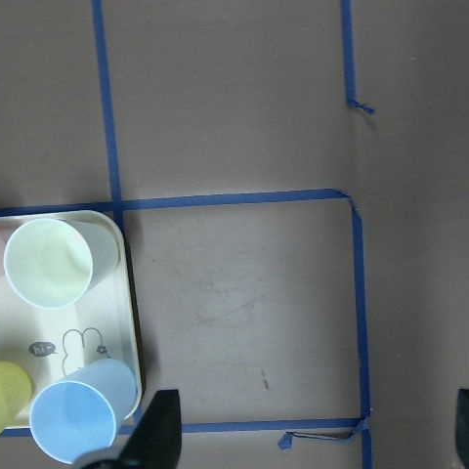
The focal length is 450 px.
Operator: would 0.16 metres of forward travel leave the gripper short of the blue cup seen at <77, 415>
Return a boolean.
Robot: true
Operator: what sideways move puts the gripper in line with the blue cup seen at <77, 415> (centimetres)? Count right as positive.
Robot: -22.4
